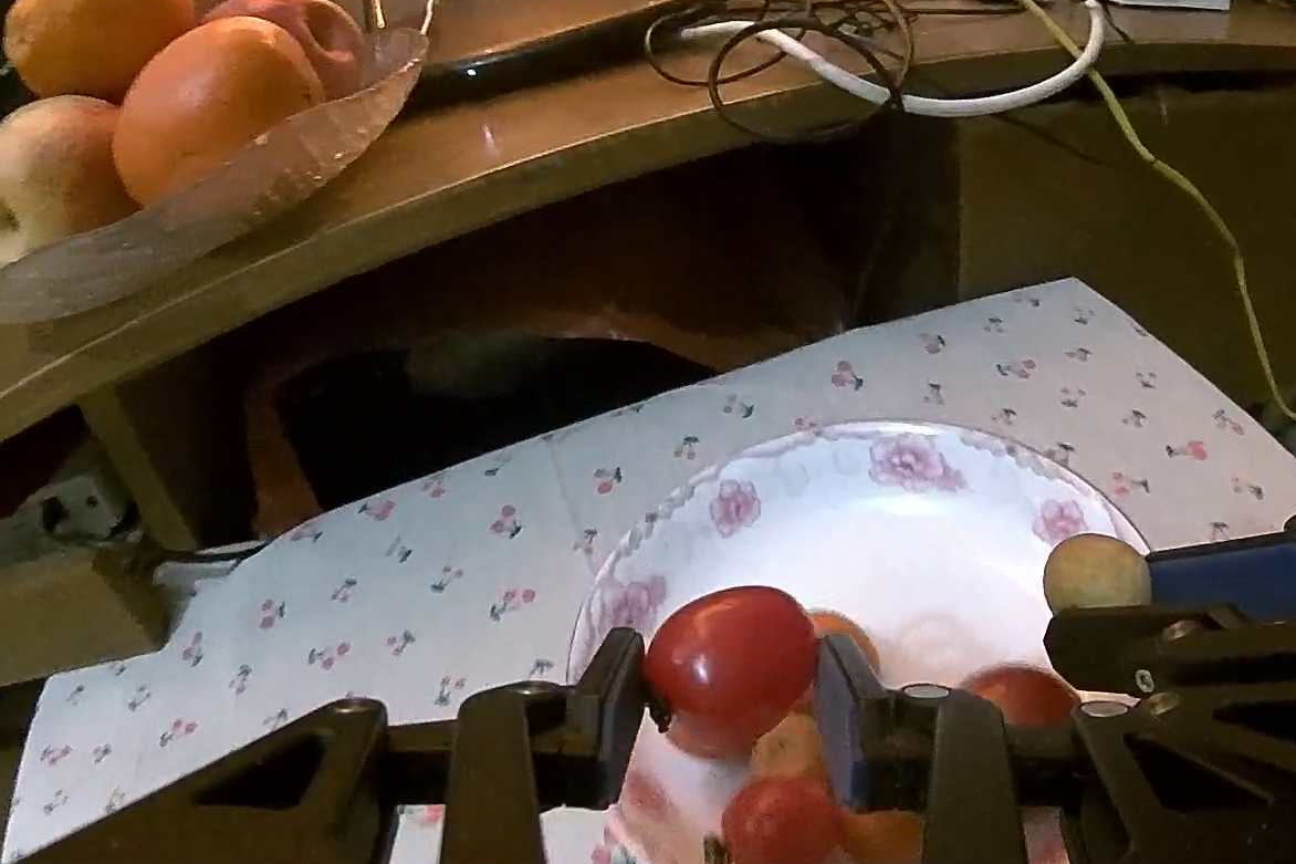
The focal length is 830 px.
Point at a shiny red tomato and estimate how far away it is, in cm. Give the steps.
Location: (731, 666)
Opposite edges: (667, 729), (793, 599)
Size in pixels = √((793 − 667)² + (729 − 599)²) = 181 px
Physical size ≈ 3.4 cm
Depth = focal length × physical size ÷ size in pixels = 830 × 3.4 ÷ 181 = 15.6 cm
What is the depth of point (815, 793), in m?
0.19
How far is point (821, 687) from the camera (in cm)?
14.6
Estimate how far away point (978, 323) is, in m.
0.38
